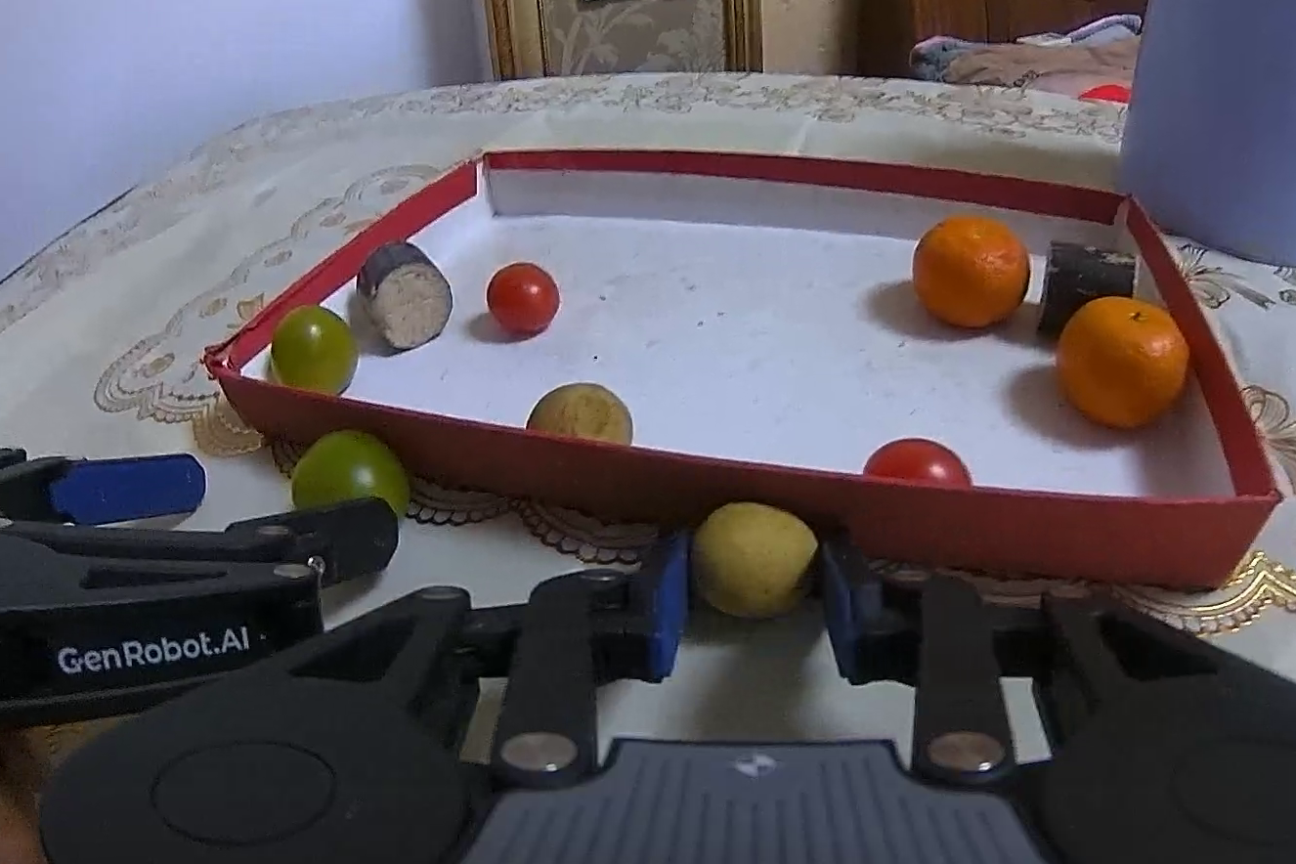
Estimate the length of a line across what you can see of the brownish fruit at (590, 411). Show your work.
True size ~ 2.6 cm
Opposite edges: (537, 403), (631, 418)
Size in the image = sqrt((631 - 537)**2 + (418 - 403)**2) = 95 px
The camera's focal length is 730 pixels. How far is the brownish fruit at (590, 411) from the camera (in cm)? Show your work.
Depth = focal length * true size / size in the image = 730 * 2.6 / 95 = 20.0 cm
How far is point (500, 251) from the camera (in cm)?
32.0
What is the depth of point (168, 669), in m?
0.072
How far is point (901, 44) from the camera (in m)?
1.093
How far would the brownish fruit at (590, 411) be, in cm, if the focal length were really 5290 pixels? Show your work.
Depth = focal length * true size / size in the image = 5290 * 2.6 / 95 = 144.8 cm
